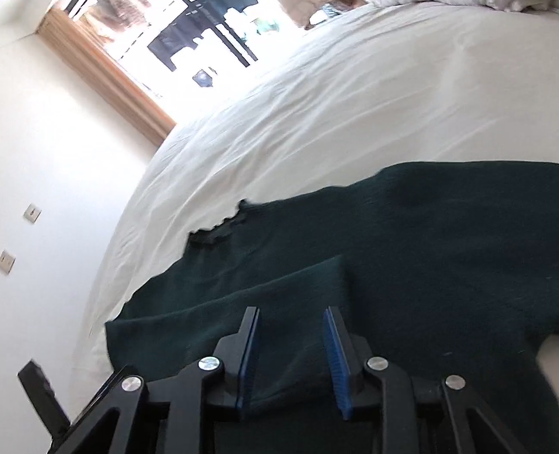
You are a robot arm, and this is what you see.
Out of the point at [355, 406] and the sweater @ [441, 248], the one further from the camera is the sweater @ [441, 248].
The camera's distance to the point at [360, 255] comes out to 18 centimetres.
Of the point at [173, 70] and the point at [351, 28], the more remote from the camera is the point at [173, 70].
